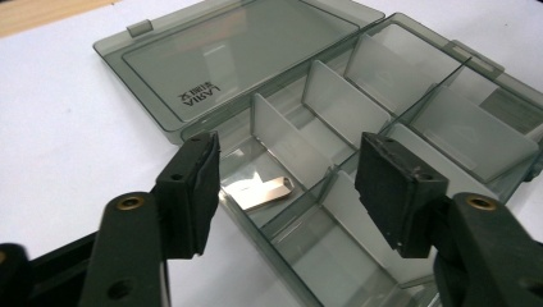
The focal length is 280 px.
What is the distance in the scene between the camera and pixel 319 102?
19.5 cm

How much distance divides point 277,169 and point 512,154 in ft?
0.456

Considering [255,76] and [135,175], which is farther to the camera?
[255,76]

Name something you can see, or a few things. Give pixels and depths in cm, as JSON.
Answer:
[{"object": "box", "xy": [396, 128], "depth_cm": 15.6}]

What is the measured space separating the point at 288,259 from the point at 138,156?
0.376 ft

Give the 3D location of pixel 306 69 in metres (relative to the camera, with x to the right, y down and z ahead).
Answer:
(0.023, -0.055, 0.183)

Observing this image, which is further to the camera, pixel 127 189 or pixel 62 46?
pixel 62 46

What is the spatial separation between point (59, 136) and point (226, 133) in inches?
4.37

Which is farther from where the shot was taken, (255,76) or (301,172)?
(255,76)

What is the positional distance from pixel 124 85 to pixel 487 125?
0.812ft

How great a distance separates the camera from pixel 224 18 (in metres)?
0.264

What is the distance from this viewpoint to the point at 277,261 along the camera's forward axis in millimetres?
117

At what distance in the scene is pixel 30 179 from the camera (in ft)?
0.548

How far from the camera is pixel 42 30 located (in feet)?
0.789

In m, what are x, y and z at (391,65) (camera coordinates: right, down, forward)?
(0.083, -0.061, 0.192)

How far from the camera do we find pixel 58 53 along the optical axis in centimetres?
22.7

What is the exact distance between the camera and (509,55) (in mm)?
269

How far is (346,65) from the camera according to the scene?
0.717ft
